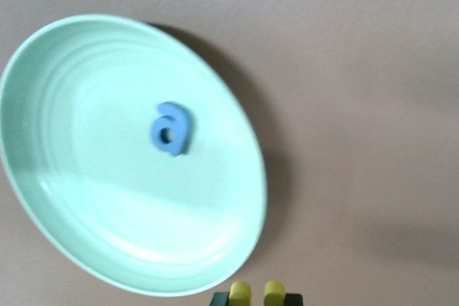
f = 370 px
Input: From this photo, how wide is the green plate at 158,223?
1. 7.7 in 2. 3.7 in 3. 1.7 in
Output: 1
